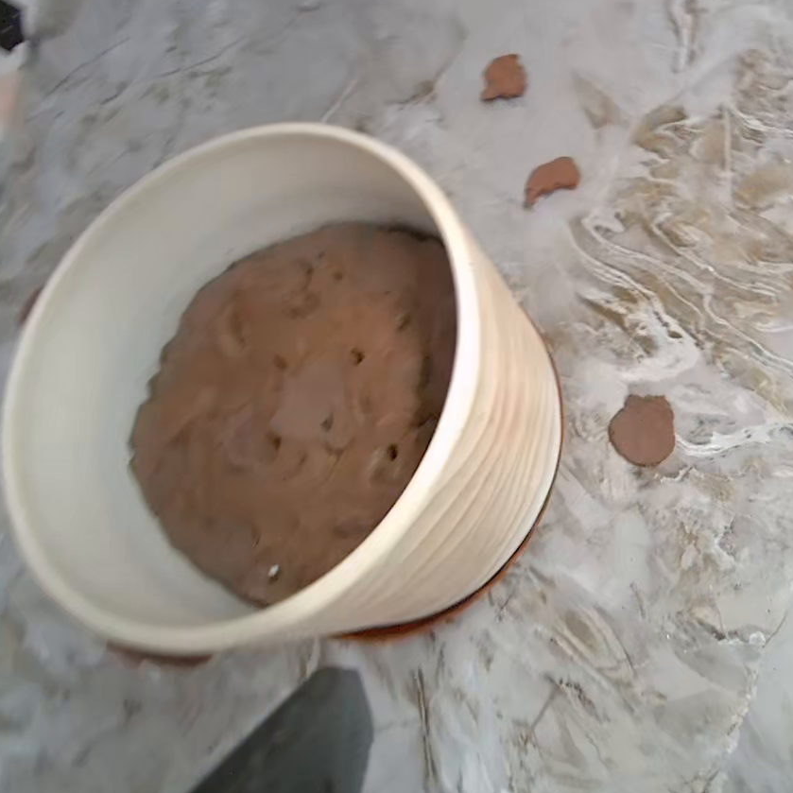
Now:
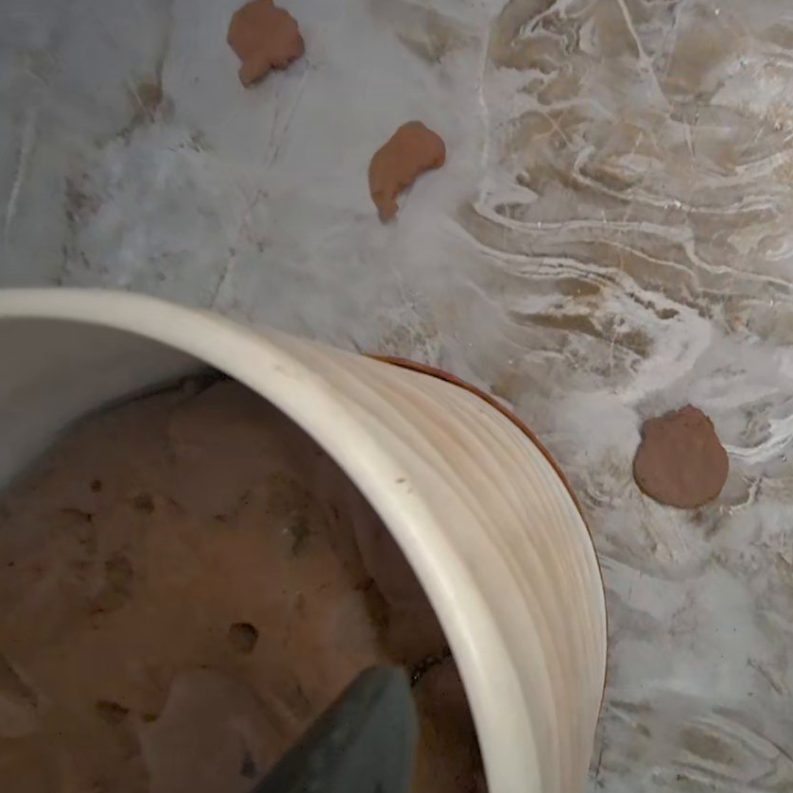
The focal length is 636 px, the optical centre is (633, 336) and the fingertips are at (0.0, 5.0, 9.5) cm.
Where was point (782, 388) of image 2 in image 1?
[730, 415]
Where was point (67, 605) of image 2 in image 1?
[281, 305]
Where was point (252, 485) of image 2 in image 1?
[395, 288]
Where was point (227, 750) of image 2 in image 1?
[322, 409]
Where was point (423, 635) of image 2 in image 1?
[439, 396]
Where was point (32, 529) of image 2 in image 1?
[281, 264]
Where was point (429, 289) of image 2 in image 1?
[533, 259]
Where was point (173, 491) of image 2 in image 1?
[355, 274]
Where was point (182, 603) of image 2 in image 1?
[334, 327]
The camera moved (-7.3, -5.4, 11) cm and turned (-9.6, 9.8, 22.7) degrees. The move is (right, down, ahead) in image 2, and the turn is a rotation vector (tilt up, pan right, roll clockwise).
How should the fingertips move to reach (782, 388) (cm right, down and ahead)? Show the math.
In image 1: (730, 415)
Lens distortion: small
With the camera's turn undone = (730, 415) rotated by (9.6, -9.8, -22.7) degrees = (625, 289)
Disparity in x = 625 − 782 = -157 px
Pixels from centre = 625 − 633 = -8 px
Depth = (focal length × move right − pixels from centre × move ahead) / disparity = (636 × (-7.3) − (-8) × 11) / (-157) = (-4642.8 − (-88)) / (-157) = -4554.8 / (-157) = 29.0 cm
Right of the camera ≈ 6.8 cm
Down from the camera ≈ 2.2 cm
Offset = (right, down, depth) − fingertips = (6.8, 2.2, 29.0) − (0.0, 5.0, 9.5) = (6.8, -2.8, 19.5) cm
Would the fingertips close on that exact spot? no
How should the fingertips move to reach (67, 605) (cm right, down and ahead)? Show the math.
In image 1: (281, 305)
Lens distortion: small, but non-square pixels can throw off triangulation
Depth by eye ≈ 17.1 cm
Right of the camera ≈ -15.3 cm
Down from the camera ≈ 6.7 cm
Offset = (right, down, depth) − fingertips = (-15.3, 6.7, 17.1) − (0.0, 5.0, 9.5) = (-15.3, 1.7, 7.6) cm
Would the fingertips close on that exact spot? no
